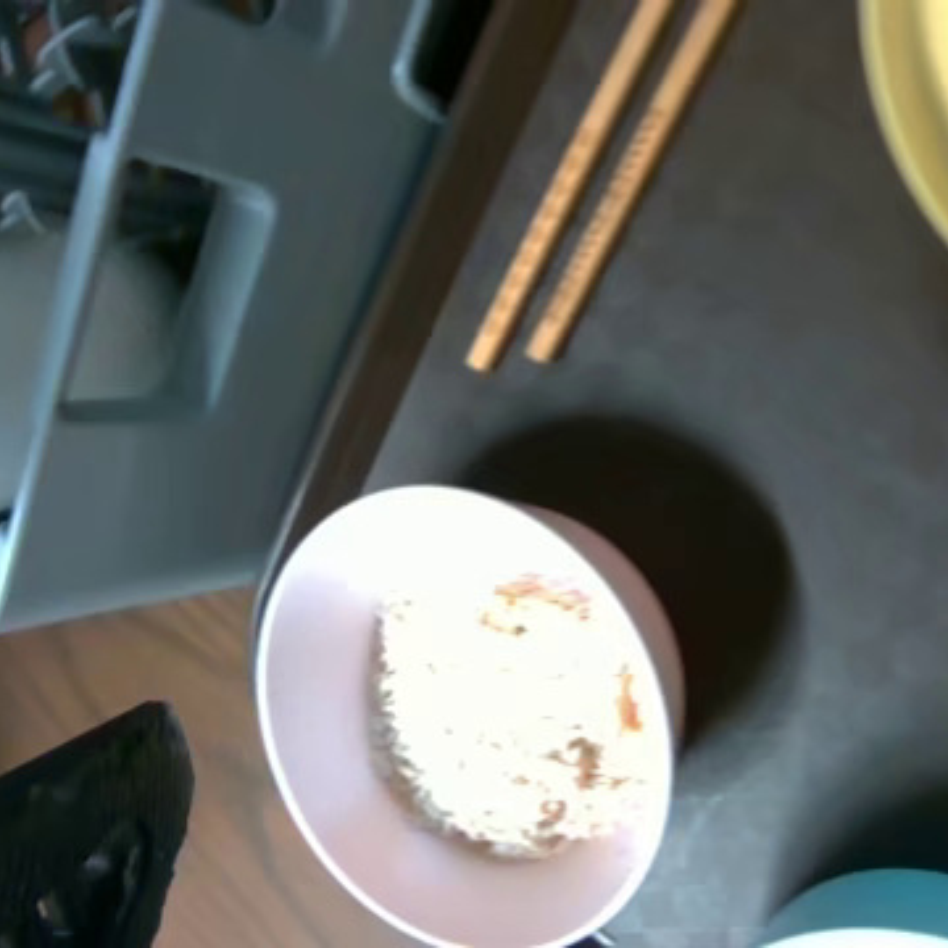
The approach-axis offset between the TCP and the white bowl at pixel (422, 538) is 14.1 cm.
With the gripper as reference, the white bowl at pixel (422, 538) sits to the left.
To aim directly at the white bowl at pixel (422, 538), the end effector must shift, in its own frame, down.
